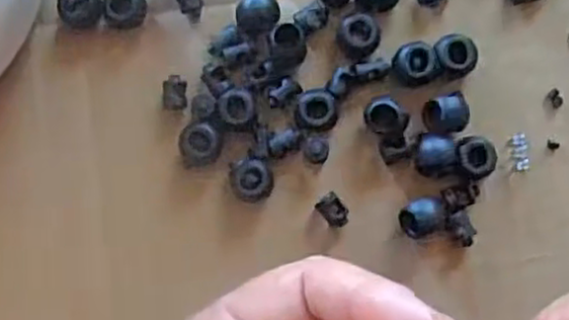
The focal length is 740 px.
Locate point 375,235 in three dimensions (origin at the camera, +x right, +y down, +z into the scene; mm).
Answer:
(33, 27, 270)

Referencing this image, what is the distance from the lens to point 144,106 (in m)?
0.27

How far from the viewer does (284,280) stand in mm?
203

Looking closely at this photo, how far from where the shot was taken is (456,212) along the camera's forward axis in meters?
0.26

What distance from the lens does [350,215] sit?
27.0 cm

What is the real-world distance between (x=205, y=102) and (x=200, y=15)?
0.04 meters

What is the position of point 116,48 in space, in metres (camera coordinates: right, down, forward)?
(-0.062, -0.041, 0.271)

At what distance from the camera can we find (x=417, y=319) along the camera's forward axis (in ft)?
0.56

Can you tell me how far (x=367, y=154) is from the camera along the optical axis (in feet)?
0.89

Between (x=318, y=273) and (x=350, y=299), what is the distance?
0.01 meters

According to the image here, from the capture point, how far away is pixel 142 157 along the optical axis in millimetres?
270

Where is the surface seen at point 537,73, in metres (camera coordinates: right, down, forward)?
(0.091, -0.031, 0.273)

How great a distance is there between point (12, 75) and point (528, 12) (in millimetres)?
189

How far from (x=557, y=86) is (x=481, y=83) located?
27 millimetres

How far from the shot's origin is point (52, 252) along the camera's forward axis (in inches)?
10.68

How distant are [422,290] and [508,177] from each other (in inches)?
2.02

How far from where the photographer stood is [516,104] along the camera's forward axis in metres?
0.27
